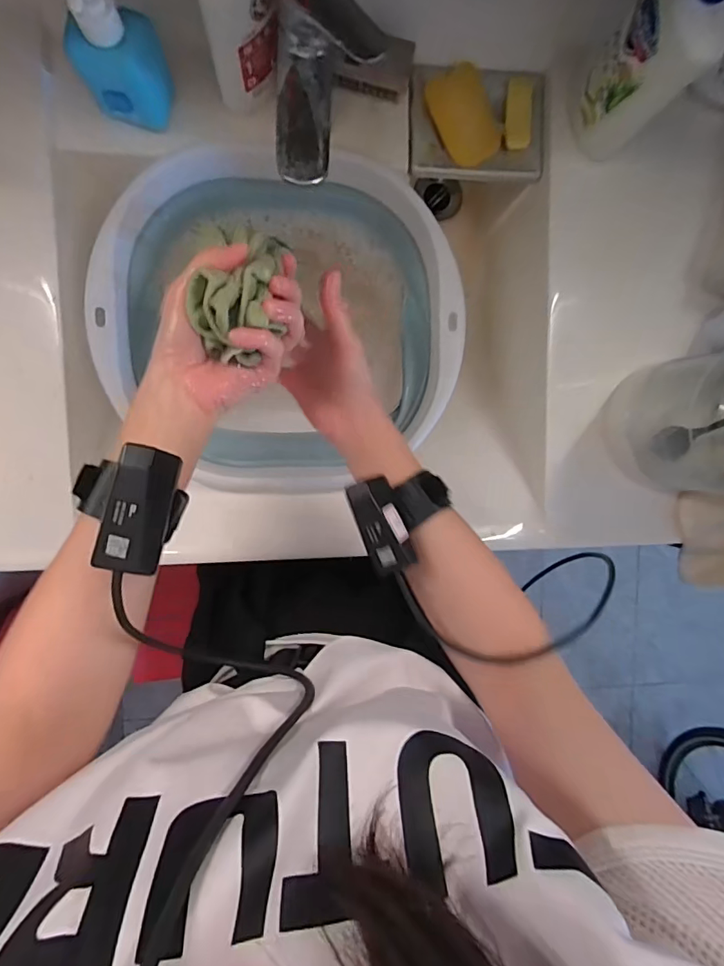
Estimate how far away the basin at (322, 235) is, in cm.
50.5
